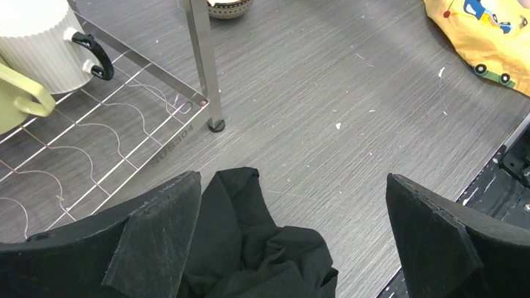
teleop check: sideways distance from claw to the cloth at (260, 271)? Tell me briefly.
3.1cm to the left, approximately.
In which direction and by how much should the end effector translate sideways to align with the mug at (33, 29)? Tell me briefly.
About 26.4cm to the left.
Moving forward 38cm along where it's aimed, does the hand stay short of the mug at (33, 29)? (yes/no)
No.
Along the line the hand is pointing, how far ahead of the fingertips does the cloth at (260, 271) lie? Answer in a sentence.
That'd be 0.9cm.
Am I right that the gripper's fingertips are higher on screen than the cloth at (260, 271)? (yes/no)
Yes.
